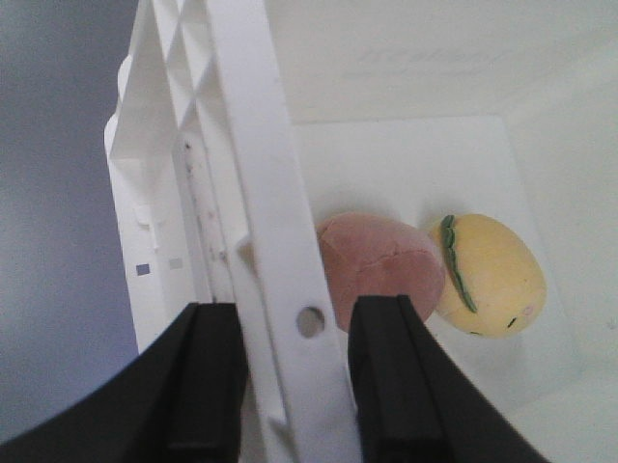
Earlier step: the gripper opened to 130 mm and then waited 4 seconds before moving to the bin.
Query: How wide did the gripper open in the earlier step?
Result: The gripper opened to 130 mm.
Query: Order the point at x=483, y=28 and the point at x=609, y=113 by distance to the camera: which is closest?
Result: The point at x=483, y=28.
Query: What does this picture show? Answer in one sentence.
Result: A gripper with two dark fingers is at the rim of a white plastic bin that has a reddish rounded object and a yellow rounded object inside.
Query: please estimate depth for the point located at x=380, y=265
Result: Approximately 26.9 centimetres.
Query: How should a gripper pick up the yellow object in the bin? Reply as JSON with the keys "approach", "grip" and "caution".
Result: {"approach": "come down from above, clear of the bin's rim", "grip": "close gently around its rounded sides", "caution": "avoid pushing into the reddish object beside it"}
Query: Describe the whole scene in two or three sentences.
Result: A white plastic bin with a ribbed rim fills most of the view, and its outer side stands against a plain bluish-grey background. Inside it, a dull reddish rounded object sits next to a yellow one with a dark green strip. Two dark gripper fingers reach in from the bottom, on either side of the bin's rim.
